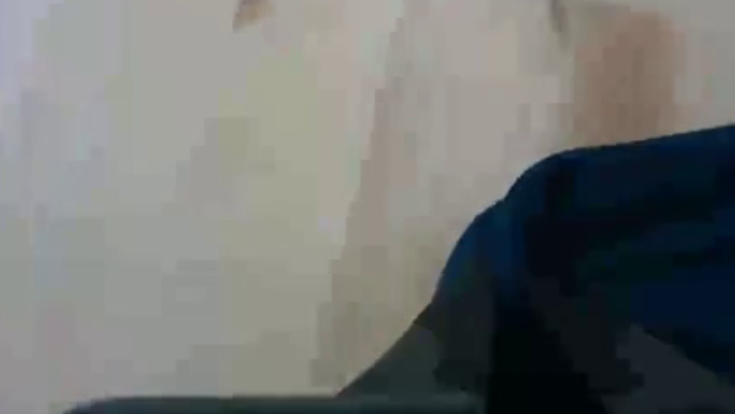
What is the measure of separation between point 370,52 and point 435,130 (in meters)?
0.030

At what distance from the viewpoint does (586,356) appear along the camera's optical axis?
0.064 m

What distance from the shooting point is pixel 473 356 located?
0.215ft

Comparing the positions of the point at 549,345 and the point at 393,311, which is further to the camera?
the point at 393,311

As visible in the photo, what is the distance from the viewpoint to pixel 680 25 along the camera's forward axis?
0.174 metres

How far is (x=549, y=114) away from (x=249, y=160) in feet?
0.285

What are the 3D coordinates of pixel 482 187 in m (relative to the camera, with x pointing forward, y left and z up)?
(0.161, -0.033, 0.006)

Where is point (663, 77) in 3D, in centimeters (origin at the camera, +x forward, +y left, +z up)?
(17.0, -9.4, 4.1)

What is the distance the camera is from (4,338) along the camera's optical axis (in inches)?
5.84

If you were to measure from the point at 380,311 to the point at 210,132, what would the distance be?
66mm

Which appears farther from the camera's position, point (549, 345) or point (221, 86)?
point (221, 86)

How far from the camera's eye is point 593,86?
168mm

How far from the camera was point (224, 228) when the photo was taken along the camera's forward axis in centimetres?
15.5

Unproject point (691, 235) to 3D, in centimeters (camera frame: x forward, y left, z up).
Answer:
(16.2, -9.7, -0.9)

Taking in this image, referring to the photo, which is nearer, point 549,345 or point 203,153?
point 549,345

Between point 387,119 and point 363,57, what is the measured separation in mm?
20

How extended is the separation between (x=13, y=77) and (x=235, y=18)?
5.7cm

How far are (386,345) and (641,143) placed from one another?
0.095m

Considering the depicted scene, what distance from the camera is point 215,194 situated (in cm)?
15.6

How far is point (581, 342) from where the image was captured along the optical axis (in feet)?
0.222

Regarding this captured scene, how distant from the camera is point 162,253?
0.502 feet
